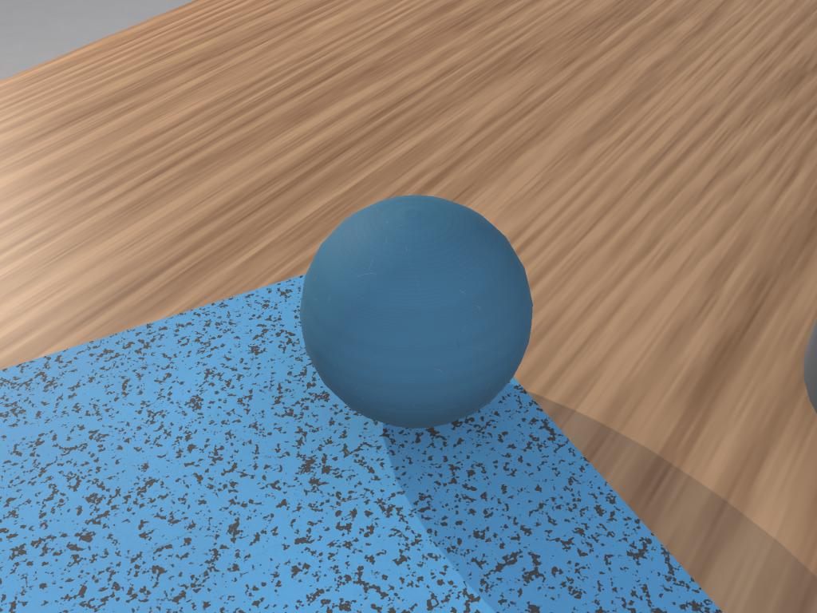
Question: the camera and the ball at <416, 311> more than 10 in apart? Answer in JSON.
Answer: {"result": false}

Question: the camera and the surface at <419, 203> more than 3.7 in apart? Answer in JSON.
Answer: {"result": true}

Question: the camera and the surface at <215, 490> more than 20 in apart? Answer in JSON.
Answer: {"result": false}

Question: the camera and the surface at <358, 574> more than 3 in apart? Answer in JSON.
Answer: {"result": true}

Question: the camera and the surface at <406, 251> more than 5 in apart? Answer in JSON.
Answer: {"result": true}

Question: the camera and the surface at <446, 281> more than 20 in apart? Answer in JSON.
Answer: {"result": false}

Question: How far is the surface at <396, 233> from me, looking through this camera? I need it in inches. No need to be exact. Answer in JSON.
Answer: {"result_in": 7}

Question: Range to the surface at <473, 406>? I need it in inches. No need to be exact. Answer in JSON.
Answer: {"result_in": 8}

